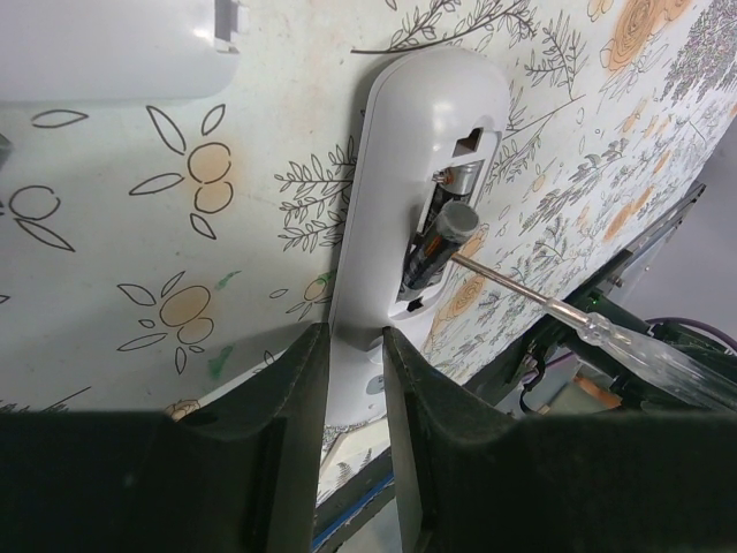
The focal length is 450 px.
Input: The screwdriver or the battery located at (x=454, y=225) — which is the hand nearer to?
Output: My pick is the battery.
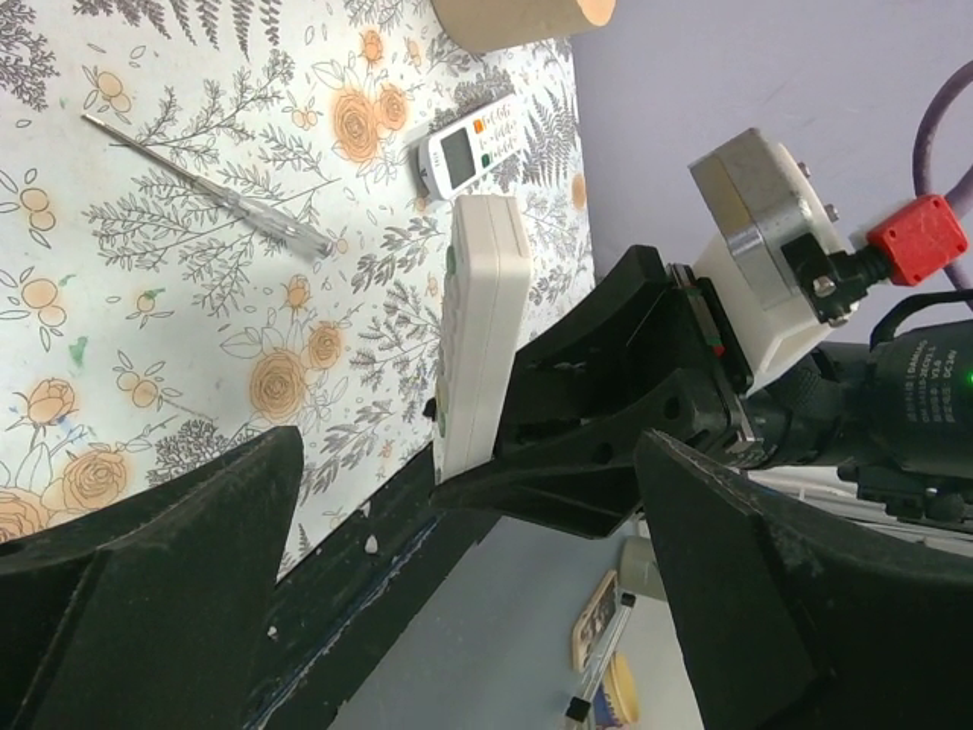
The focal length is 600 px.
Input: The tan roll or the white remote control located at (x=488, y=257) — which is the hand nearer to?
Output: My pick is the white remote control.
